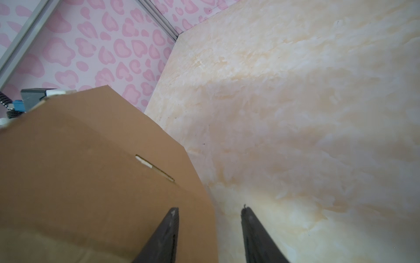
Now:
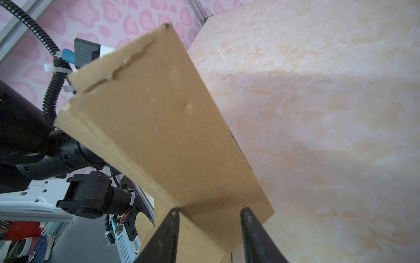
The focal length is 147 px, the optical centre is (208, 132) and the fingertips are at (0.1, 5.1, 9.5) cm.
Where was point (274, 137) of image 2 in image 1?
[240, 137]
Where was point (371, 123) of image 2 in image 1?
[311, 110]
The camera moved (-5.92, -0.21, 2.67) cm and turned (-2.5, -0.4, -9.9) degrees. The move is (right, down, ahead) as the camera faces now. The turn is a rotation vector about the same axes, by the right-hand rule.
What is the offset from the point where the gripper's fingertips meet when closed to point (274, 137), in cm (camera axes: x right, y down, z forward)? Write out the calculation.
Match in image 1: (240, 137)
Lens distortion: small
Without the rotation = (240, 137) rotated by (2.5, 0.4, 9.9) degrees = (240, 136)
Parallax in x = 240 − 274 = -34 px
Pixels from centre = 240 − 208 = 32 px
Depth = (focal length × move right − pixels from centre × move ahead) / parallax = (147 × (-5.92) − 32 × 2.67) / (-34) = (-870.24 − 85.44) / (-34) = -955.68 / (-34) = 28.1 cm
Right of the camera ≈ 12.7 cm
Down from the camera ≈ 1.1 cm
Offset = (right, down, depth) − fingertips = (12.7, 1.1, 28.1) − (0.1, 5.1, 9.5) = (12.6, -4.0, 18.6) cm
Would the fingertips close on that exact spot? no
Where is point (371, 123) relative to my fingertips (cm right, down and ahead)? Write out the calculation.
Match in image 1: (311, 110)
Lens distortion: small
Without the rotation = (311, 110) rotated by (2.5, 0.4, 9.9) degrees = (316, 122)
Parallax in x = 316 − 371 = -55 px
Pixels from centre = 316 − 208 = 108 px
Depth = (focal length × move right − pixels from centre × move ahead) / parallax = (147 × (-5.92) − 108 × 2.67) / (-55) = (-870.24 − 288.36) / (-55) = -1158.6 / (-55) = 21.1 cm
Right of the camera = (x − centre x) × depth / focal length = (371 − 208) × 21.1 / 147 = 23.4 cm
Down from the camera = (y − centre y) × depth / focal length = (123 − 132) × 21.1 / 147 = -1.3 cm
Offset = (right, down, depth) − fingertips = (23.4, -1.3, 21.1) − (0.1, 5.1, 9.5) = (23.3, -6.4, 11.6) cm
Would the fingertips close on that exact spot? no
